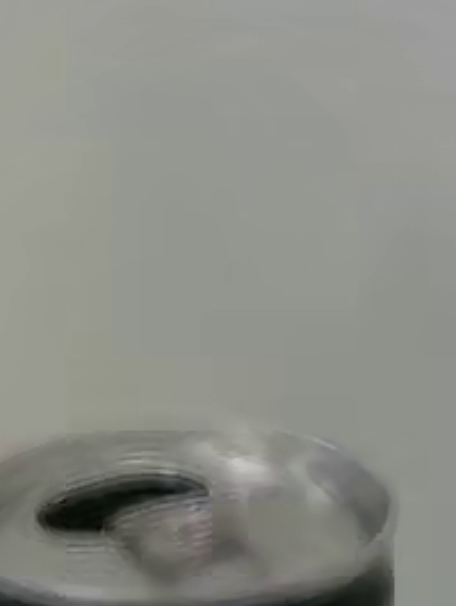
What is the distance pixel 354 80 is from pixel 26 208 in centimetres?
14.2

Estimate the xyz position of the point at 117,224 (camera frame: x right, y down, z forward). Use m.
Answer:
(-0.037, -0.026, 0.306)

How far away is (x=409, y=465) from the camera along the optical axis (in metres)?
0.260

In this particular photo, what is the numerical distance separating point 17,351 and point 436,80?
8.00 inches

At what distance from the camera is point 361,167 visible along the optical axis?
0.245 meters

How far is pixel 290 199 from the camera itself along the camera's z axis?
26.1cm

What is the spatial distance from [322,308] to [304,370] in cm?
2.1

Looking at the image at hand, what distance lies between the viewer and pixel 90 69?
29.5 cm

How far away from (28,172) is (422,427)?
6.55 inches

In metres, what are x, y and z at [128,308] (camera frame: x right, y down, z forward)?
(-0.035, 0.003, 0.313)

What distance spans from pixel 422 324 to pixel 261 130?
70 millimetres

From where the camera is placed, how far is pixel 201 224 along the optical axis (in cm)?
28.3

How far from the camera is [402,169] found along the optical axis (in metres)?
0.239

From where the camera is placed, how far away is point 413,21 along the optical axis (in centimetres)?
22.7

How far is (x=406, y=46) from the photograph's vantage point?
23.0 cm

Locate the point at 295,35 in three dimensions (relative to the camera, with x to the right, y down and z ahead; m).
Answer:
(0.017, -0.069, 0.247)

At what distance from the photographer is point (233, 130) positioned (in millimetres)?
267

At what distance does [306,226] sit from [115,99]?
78 millimetres
